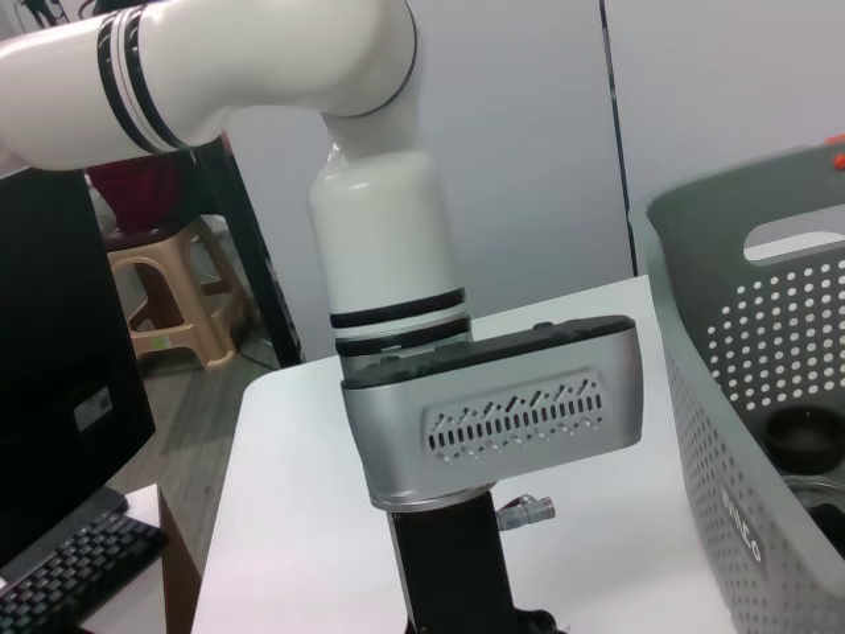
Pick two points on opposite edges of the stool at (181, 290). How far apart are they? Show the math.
Physical size ≈ 43.4 cm
Endpoints: (163, 227), (203, 366)
Size in the image = √((203 - 163)² + (366 - 227)²) = 145 px
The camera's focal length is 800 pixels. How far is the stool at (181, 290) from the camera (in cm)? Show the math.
Depth = focal length × physical size / size in the image = 800 × 43.4 / 145 = 239.4 cm
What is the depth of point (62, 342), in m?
0.806
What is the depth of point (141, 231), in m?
2.347
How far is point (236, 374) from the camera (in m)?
2.363
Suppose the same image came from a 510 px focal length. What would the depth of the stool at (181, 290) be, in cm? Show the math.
Depth = focal length × physical size / size in the image = 510 × 43.4 / 145 = 152.6 cm
